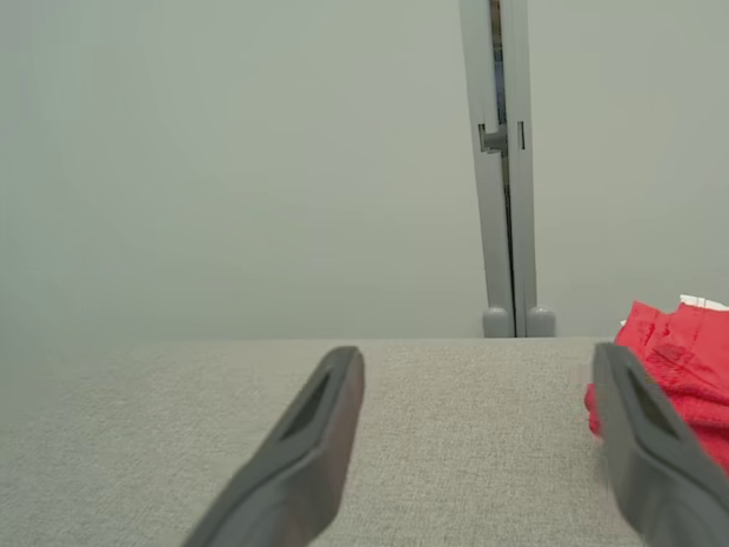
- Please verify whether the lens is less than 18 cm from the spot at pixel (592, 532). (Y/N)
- N
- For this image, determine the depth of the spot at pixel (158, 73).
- 88.7 cm
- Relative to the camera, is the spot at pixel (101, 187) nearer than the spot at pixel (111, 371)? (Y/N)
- N
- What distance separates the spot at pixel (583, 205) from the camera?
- 76.0 cm
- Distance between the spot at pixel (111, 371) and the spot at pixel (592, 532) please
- 45.0 cm
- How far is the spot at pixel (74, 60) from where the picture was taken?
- 91.9 cm
